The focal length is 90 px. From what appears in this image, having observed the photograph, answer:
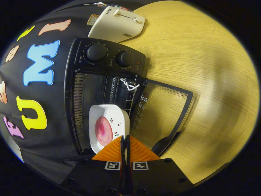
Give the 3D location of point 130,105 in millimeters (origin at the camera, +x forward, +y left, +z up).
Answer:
(201, 1, -18)

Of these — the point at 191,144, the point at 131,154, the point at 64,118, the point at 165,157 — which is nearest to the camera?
the point at 131,154

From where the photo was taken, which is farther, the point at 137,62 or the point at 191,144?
the point at 137,62

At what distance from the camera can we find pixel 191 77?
0.468ft

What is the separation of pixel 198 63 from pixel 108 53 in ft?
0.589

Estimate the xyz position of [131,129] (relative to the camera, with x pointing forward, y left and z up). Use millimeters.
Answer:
(244, -3, -105)

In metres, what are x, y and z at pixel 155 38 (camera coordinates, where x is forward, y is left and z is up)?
(0.198, -0.075, 0.201)

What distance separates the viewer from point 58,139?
481mm

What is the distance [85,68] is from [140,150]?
0.559 ft

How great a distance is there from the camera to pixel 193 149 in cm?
11.4

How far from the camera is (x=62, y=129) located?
1.662ft

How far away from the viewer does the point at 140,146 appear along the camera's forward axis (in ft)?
0.337

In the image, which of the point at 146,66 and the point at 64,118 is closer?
the point at 146,66

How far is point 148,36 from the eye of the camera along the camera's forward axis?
8.54 inches

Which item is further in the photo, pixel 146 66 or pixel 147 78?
pixel 146 66

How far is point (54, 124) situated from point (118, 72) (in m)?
0.692

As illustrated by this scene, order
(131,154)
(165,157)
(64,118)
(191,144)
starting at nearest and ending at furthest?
(131,154), (191,144), (165,157), (64,118)

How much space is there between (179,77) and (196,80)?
0.038m

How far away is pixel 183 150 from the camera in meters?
0.133

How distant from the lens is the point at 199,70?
0.127 metres

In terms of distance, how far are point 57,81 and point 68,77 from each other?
0.497m

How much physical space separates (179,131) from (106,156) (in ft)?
0.485

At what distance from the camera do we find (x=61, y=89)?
472mm
